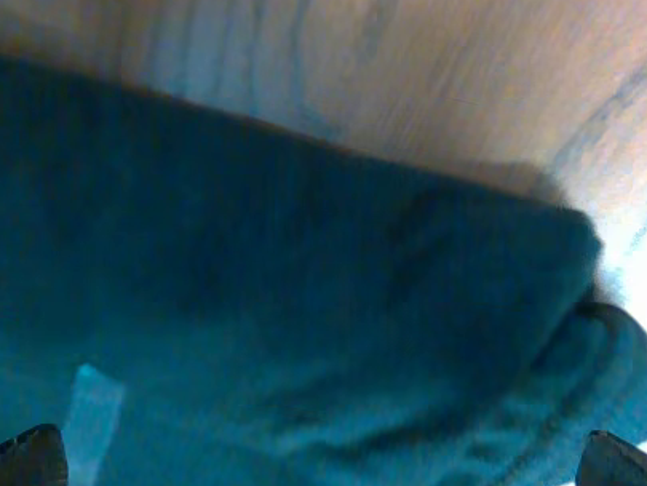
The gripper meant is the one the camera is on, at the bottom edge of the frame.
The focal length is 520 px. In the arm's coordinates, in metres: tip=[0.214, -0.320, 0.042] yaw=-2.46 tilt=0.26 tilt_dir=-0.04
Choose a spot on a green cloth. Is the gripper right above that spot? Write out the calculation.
Green cloth: pixel (334, 315)
Going straight down, the gripper lands at: (340, 411)
Offset right in the picture ≈ -0.002 m
Offset up in the picture ≈ 0.021 m
Picture right, in the arm's axes = (cos(yaw), sin(yaw)) = (cos(-2.46), sin(-2.46)) = (-0.777, -0.630)
Picture up, in the arm's axes = (-sin(yaw), cos(yaw)) = (0.630, -0.777)
Move = offset right * picture right + offset up * picture up = -0.002 * (-0.777, -0.630) + 0.021 * (0.630, -0.777) = (0.015, -0.015) m
Target = tip + move = (0.214, -0.320) + (0.015, -0.015) = (0.229, -0.335) m
Length of the move = sqrt(0.015^2 + (-0.015)^2) = 0.021 m
Lined up (within 0.02 m)? 0.021 >= 0.02, so no
